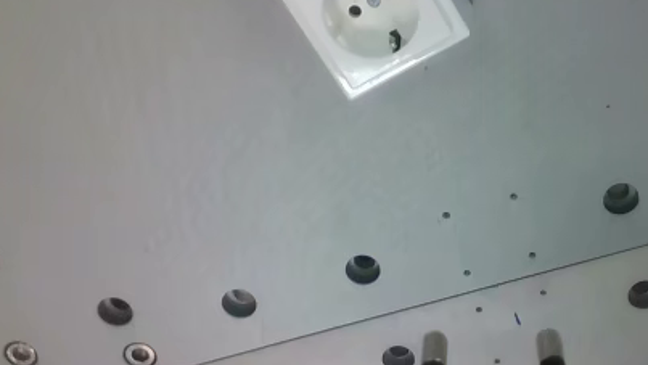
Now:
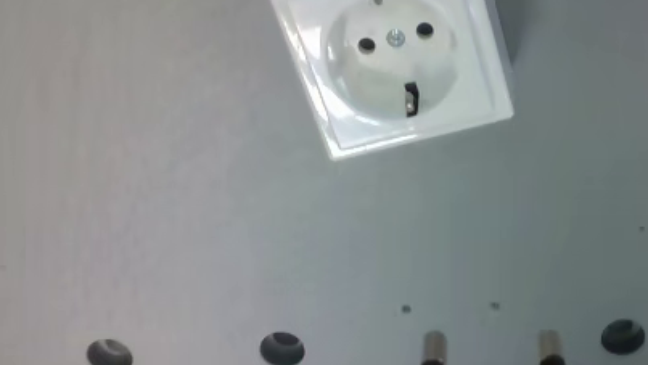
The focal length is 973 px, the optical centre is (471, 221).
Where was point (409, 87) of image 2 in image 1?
[392, 34]
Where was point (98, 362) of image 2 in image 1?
[232, 310]
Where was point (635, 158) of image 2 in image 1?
[587, 51]
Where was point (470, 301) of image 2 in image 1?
[493, 197]
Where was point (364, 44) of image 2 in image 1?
[352, 10]
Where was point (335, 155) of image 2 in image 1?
[351, 95]
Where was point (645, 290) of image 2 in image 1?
[627, 155]
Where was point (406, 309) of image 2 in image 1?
[446, 215]
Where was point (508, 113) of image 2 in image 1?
[466, 33]
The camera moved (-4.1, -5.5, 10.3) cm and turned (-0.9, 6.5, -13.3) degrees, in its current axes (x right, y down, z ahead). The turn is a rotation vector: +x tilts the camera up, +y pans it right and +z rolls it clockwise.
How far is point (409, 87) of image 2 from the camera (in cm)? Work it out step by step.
Match in image 1: (392, 34)
Lens distortion: small
Without the rotation = (392, 34) rotated by (0.9, -6.5, 13.3) degrees = (328, -11)
Disparity in y = -11 − 87 = -98 px
Pixels from centre = -11 − 221 = -232 px
Depth = (focal length × move down − pixels from centre × move ahead) ÷ disparity = (973 × (-5.5) − (-232) × 10.3) ÷ (-98) = (-5351.5 − (-2389.6)) ÷ (-98) = -2961.9 ÷ (-98) = 30.2 cm
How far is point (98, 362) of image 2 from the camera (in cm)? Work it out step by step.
Match in image 1: (232, 310)
Lens distortion: small
Without the rotation = (232, 310) rotated by (0.9, -6.5, 13.3) degrees = (99, 225)
Disparity in y = 225 − 362 = -137 px
Pixels from centre = 225 − 221 = 4 px
Depth = (focal length × move down − pixels from centre × move ahead) ÷ disparity = (973 × (-5.5) − 4 × 10.3) ÷ (-137) = (-5351.5 − 41.2) ÷ (-137) = -5392.7 ÷ (-137) = 39.4 cm
